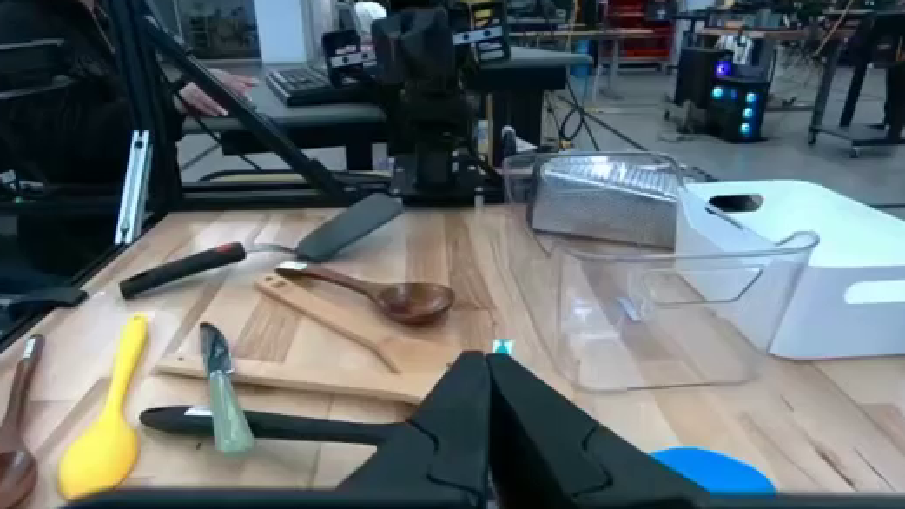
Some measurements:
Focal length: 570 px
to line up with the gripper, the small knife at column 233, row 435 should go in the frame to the right.
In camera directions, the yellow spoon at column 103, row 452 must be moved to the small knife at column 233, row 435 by 88mm right, 18mm up and 26mm back.
